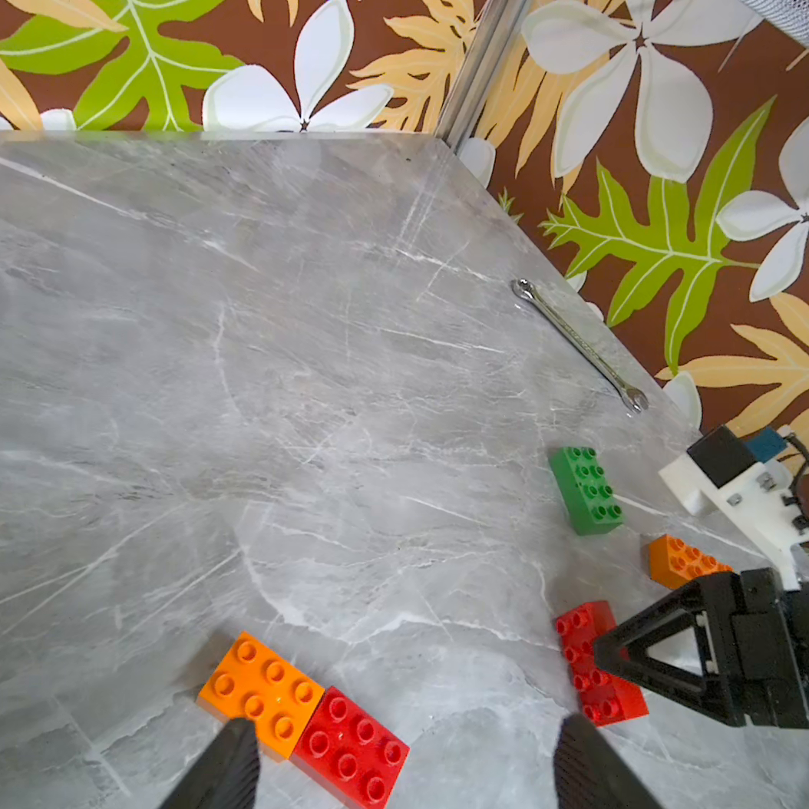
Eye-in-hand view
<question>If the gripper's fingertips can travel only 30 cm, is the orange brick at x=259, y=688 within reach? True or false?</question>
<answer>True.</answer>
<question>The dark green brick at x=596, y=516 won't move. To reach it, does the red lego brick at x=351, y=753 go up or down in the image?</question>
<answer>Up.</answer>
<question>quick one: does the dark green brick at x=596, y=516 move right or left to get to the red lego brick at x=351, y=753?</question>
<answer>Left.</answer>
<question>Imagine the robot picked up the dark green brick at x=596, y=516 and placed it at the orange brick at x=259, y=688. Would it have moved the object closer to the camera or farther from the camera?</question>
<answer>Closer.</answer>
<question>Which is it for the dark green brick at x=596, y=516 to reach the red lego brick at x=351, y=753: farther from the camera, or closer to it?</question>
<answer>Closer.</answer>
